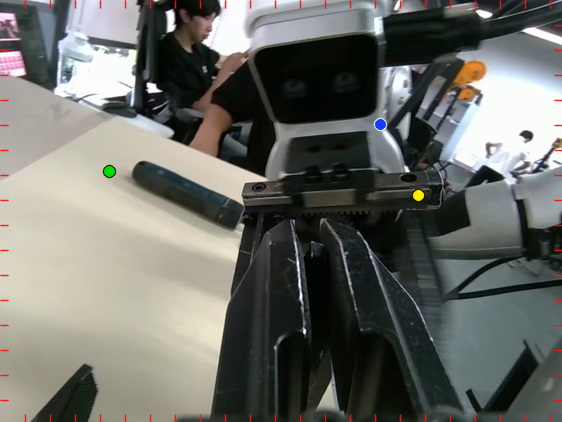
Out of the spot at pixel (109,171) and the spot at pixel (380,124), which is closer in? The spot at pixel (380,124)
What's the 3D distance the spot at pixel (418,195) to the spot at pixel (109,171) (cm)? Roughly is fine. Around 48 cm
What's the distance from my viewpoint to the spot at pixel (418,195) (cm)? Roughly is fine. Around 12 cm
